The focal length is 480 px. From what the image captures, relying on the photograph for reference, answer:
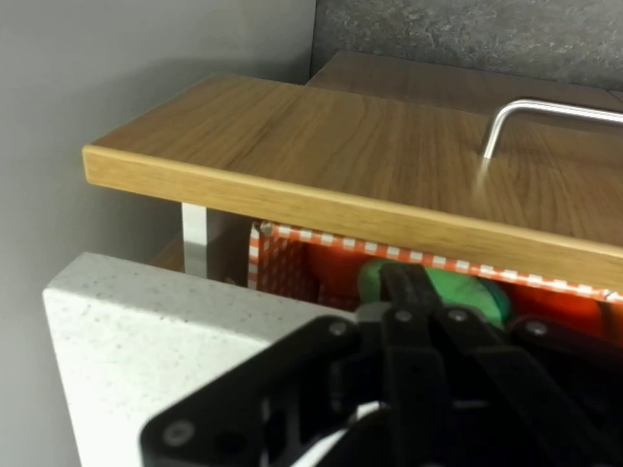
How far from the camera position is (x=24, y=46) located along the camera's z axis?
256mm

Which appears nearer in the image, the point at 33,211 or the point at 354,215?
the point at 354,215

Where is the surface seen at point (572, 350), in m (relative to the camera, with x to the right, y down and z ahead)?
(0.060, 0.027, 0.110)

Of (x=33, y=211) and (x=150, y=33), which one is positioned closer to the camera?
(x=33, y=211)

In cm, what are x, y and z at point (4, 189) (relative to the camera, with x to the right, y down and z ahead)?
(-16.9, -2.4, 26.2)

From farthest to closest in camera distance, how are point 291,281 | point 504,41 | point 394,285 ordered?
point 504,41, point 291,281, point 394,285

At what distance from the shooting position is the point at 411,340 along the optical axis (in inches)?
4.52

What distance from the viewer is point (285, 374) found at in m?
0.102

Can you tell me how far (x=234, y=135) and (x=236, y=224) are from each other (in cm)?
7.3

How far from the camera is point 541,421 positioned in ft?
0.268

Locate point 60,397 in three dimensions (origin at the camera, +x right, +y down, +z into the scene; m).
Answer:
(-0.184, 0.121, 0.350)

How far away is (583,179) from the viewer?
0.729ft

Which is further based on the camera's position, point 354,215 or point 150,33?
point 150,33

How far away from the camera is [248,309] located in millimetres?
207

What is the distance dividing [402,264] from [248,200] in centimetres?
6.6

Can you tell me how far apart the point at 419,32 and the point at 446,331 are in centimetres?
90.6

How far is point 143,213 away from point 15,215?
0.468 ft

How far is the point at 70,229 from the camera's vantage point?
32.4 centimetres

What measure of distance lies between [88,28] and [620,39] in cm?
90.2

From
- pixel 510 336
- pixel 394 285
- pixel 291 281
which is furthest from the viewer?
pixel 291 281

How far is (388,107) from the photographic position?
286 millimetres

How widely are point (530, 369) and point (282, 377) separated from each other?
5.1cm

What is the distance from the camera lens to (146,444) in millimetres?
81
